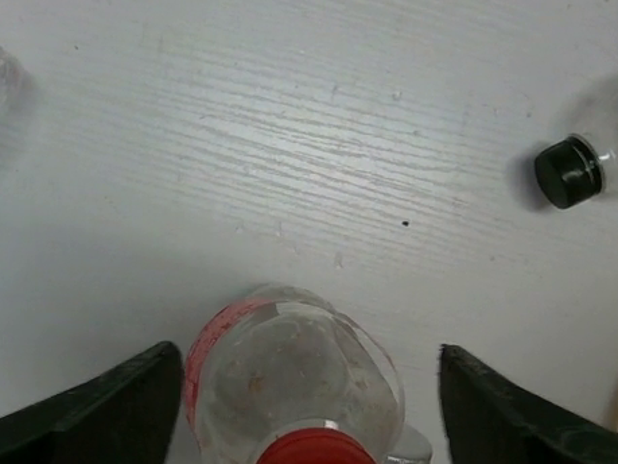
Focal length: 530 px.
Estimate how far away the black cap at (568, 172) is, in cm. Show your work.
Actual size ≈ 2.9 cm
Edge pixels: (554, 144), (582, 200)
Apparent size = √((582 - 554)² + (200 - 144)²) = 63 px
Depth = focal length · actual size / apparent size = 530 · 2.9 / 63 = 24.4 cm
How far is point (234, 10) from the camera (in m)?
0.236
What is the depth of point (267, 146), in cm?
24.6
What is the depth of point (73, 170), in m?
0.236
